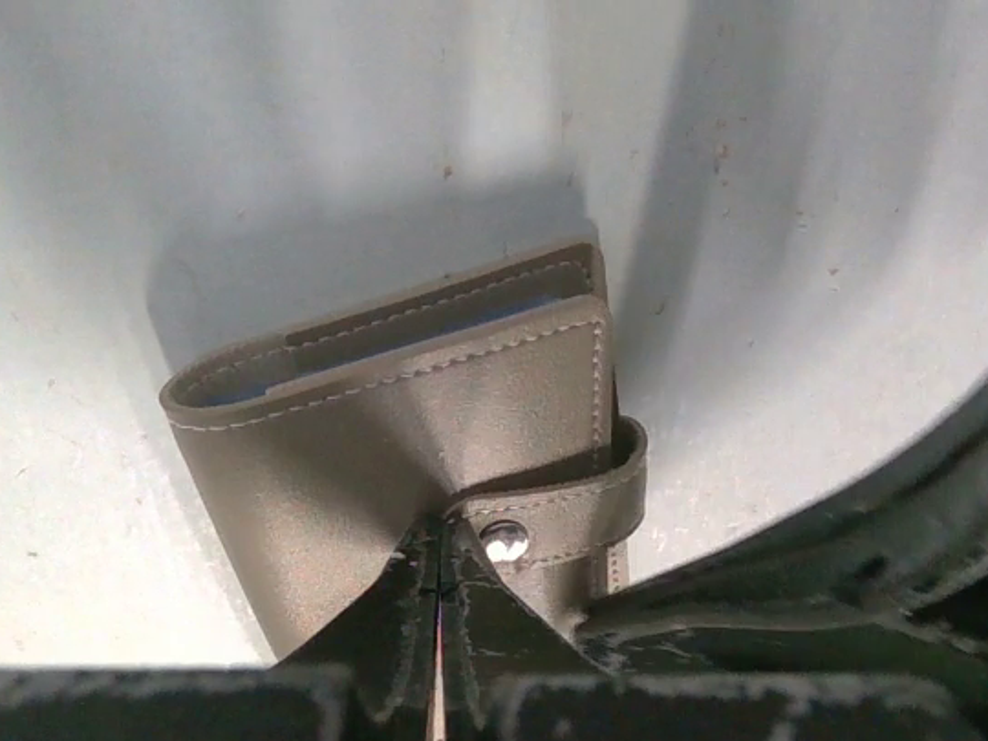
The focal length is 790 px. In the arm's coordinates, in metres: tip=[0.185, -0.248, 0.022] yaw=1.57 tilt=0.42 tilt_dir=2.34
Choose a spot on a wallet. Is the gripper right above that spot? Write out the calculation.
Wallet: at (425, 407)
Where the gripper would land: (418, 493)
Offset right in the image: about -0.003 m
Offset up in the image: about 0.030 m
Image right, in the arm's axes = (cos(yaw), sin(yaw)) = (cos(1.57), sin(1.57)) = (0.001, 1.000)
Image up, in the arm's axes = (-sin(yaw), cos(yaw)) = (-1.000, 0.001)
Move = offset right * image right + offset up * image up = -0.003 * (0.001, 1.000) + 0.030 * (-1.000, 0.001) = (-0.030, -0.003) m
New position = tip + move = (0.185, -0.248) + (-0.030, -0.003) = (0.155, -0.251) m
Length of the move = sqrt((-0.030)^2 + (-0.003)^2) = 0.030 m
Lined up (within 0.02 m)? 0.030 >= 0.02, so no
